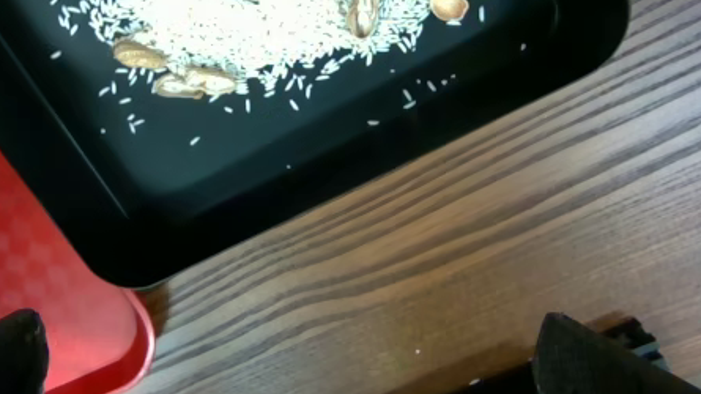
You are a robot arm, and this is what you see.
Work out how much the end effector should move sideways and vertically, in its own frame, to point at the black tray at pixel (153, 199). 7.6 cm to the left, then 7.1 cm down.
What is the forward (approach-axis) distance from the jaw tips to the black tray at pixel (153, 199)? Roughly 17.1 cm.
